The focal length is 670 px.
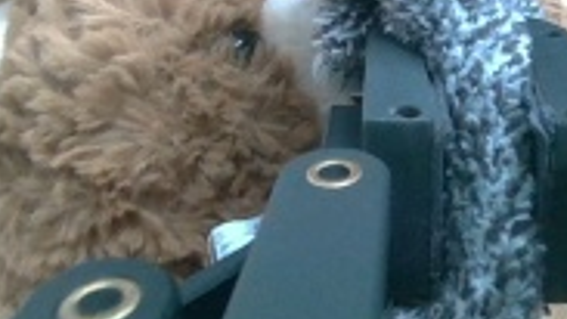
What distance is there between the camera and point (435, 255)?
3.46 inches

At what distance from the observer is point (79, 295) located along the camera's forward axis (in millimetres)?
67

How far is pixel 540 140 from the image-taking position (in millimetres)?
82

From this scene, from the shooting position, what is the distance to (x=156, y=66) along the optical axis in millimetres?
163

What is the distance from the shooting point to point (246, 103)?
166 mm

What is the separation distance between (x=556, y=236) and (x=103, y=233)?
0.382 ft

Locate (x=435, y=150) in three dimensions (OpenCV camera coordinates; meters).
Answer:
(0.019, -0.001, 0.083)

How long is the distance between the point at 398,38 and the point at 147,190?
86 mm

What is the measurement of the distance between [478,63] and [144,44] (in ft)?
0.313

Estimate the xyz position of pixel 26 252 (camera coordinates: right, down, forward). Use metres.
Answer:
(-0.060, 0.021, 0.180)

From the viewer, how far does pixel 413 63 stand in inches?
3.72

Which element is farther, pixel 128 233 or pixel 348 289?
pixel 128 233

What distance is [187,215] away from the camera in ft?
0.568

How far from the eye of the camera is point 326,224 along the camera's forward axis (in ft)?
0.230

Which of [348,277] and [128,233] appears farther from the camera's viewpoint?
[128,233]

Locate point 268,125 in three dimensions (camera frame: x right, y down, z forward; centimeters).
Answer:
(-0.3, -0.8, 16.7)

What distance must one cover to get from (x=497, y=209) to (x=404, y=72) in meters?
0.023

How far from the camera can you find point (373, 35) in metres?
0.104

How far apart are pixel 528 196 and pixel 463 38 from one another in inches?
0.93

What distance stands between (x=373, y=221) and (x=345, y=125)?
0.096ft
